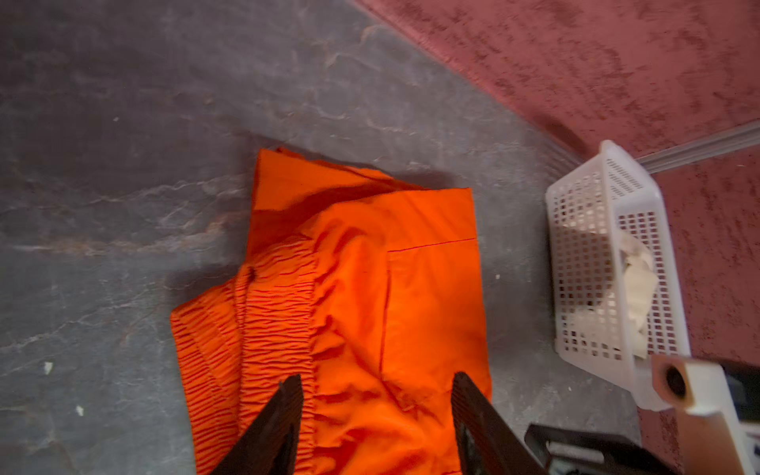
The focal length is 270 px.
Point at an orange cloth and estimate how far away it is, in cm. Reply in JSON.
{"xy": [349, 304], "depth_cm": 23.9}
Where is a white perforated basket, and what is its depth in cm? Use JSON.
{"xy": [605, 196], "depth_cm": 37.5}
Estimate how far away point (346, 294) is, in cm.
23.7
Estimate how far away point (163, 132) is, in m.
0.199
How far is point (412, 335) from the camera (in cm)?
26.6
